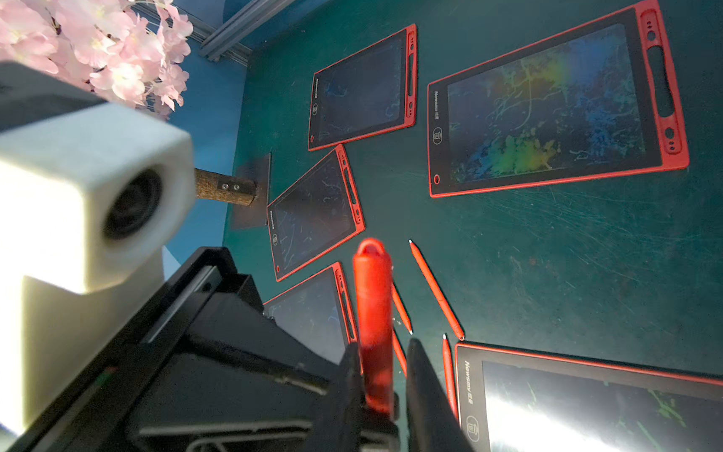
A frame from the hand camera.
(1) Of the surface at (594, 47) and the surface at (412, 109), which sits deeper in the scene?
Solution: The surface at (412, 109).
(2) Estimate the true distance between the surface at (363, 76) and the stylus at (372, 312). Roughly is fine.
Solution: Roughly 438 millimetres.
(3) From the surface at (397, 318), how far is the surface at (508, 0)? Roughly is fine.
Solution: Roughly 380 millimetres.
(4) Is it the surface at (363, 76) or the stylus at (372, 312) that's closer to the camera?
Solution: The stylus at (372, 312).
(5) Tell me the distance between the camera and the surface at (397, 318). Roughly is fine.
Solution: Roughly 366 millimetres.
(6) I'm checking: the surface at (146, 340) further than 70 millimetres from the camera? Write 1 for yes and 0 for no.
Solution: 1
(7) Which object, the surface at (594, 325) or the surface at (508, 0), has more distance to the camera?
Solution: The surface at (508, 0).
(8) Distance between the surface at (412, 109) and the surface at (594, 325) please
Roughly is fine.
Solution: Roughly 296 millimetres.
